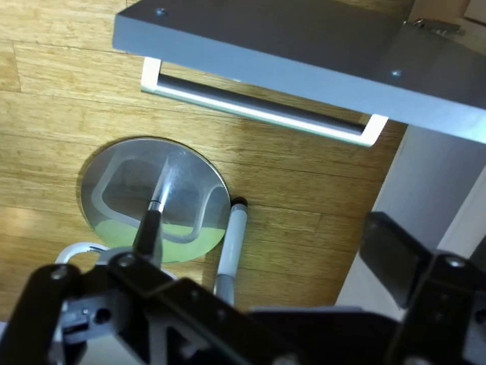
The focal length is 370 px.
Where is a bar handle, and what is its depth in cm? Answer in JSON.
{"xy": [261, 108], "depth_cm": 25.5}
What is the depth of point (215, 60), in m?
0.21
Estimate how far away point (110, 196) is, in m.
1.19
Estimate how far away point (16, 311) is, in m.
0.09
